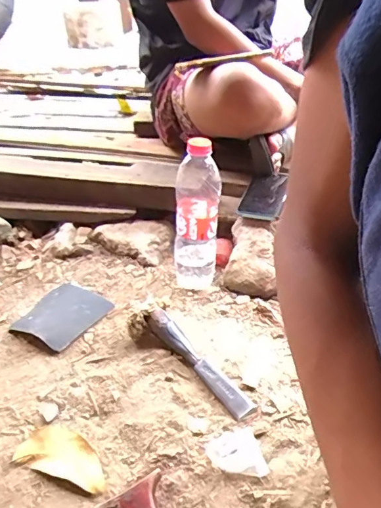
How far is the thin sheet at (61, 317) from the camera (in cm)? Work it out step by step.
Endpoints: (9, 330), (113, 304)
Real size ≈ 15.4 cm
Size in pixels = √((113 - 9)² + (330 - 304)²) = 107 px
Focal length ≈ 460 px
Distance from the camera = focal length × real size / size in pixels = 460 × 15.4 / 107 = 66.2 cm
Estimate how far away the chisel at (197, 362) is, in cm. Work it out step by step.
Endpoints: (149, 311), (248, 415)
Real size ≈ 17.3 cm
Size in pixels = √((248 - 149)² + (415 - 311)²) = 144 px
Distance from the camera = focal length × real size / size in pixels = 460 × 17.3 / 144 = 55.3 cm
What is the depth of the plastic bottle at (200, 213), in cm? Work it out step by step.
Endpoints: (200, 137), (195, 289)
Real size ≈ 22.3 cm
Size in pixels = √((200 - 195)² + (289 - 137)²) = 152 px
Distance from the camera = focal length × real size / size in pixels = 460 × 22.3 / 152 = 67.5 cm
